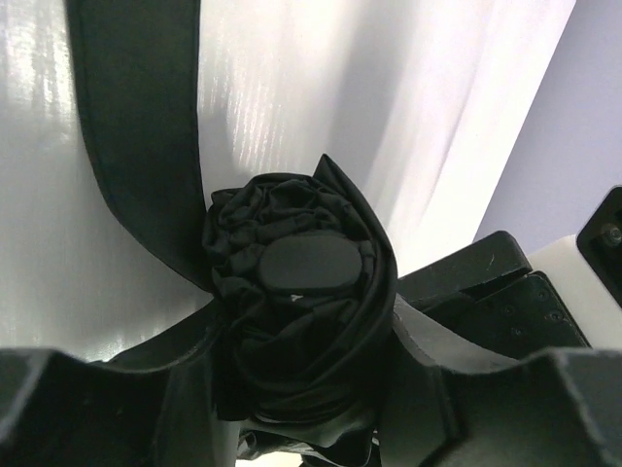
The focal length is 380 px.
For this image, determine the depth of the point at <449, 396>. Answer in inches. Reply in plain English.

The camera is separated from the point at <449, 396> by 2.1 in.

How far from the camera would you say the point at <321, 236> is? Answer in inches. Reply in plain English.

In camera coordinates, the point at <321, 236> has a depth of 3.8 in.

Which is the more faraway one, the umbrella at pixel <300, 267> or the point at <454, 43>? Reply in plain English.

Depth comparison of the umbrella at pixel <300, 267> and the point at <454, 43>: the farther is the point at <454, 43>.

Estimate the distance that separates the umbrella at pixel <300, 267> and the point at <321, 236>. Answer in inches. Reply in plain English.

A straight line from the umbrella at pixel <300, 267> to the point at <321, 236> would be 0.4 in long.

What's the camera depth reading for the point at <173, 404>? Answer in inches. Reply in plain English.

The scene depth at the point at <173, 404> is 2.4 in.

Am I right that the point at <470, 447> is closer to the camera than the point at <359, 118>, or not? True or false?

true

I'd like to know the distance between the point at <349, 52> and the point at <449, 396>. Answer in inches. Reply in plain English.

The point at <349, 52> and the point at <449, 396> are 5.2 in apart.

